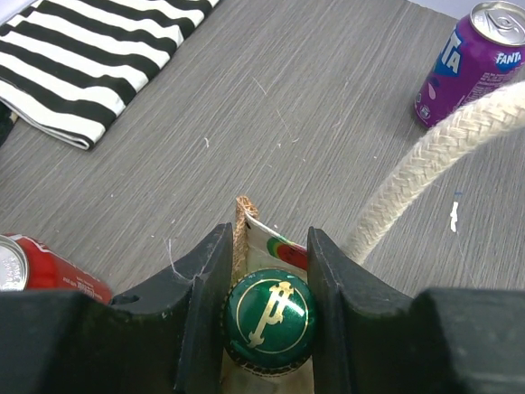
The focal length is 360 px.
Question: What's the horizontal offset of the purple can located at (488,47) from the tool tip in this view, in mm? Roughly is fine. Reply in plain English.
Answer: Best guess: 170 mm right.

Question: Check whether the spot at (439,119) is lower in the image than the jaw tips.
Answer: No.

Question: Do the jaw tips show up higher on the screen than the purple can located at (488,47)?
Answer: No.

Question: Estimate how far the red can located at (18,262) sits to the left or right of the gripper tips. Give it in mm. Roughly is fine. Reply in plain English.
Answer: Just about 129 mm left.

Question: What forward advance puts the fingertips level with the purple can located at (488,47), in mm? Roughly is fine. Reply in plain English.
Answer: Something like 181 mm.

